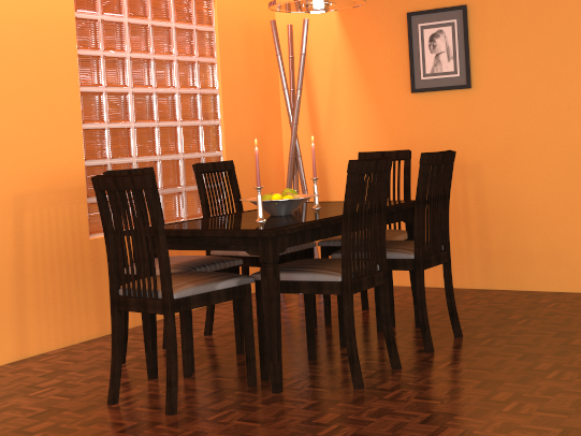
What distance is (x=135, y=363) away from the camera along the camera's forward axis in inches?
157

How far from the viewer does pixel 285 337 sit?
4307mm

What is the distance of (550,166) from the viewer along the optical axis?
16.3 ft

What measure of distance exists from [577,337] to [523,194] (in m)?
1.29

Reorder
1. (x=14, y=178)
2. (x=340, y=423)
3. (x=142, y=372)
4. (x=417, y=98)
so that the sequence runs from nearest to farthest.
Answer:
(x=340, y=423) < (x=142, y=372) < (x=14, y=178) < (x=417, y=98)

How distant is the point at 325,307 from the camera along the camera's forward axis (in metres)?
4.53

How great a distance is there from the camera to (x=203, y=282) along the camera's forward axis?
3.31m

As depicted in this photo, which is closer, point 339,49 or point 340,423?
point 340,423

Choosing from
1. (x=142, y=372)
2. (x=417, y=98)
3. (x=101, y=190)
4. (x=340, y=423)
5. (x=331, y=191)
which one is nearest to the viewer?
(x=340, y=423)

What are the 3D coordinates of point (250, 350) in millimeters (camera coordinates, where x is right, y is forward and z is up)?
(-142, 3471, -476)

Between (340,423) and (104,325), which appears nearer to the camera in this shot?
(340,423)

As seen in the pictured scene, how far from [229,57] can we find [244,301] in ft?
7.63

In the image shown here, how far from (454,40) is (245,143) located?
1.34 meters

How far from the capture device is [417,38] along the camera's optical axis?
17.4 feet

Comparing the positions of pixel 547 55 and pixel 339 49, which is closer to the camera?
pixel 547 55

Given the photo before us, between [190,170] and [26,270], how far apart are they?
1232 mm

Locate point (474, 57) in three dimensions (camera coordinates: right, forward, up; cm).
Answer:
(100, 514, 88)

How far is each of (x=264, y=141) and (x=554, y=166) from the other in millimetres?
1734

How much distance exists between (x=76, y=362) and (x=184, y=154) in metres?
1.45

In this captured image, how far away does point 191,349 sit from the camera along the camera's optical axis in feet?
12.3

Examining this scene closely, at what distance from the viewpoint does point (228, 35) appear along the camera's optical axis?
17.8 feet

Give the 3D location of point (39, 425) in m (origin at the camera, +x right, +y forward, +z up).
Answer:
(-0.82, 3.18, -0.68)

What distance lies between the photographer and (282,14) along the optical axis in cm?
579
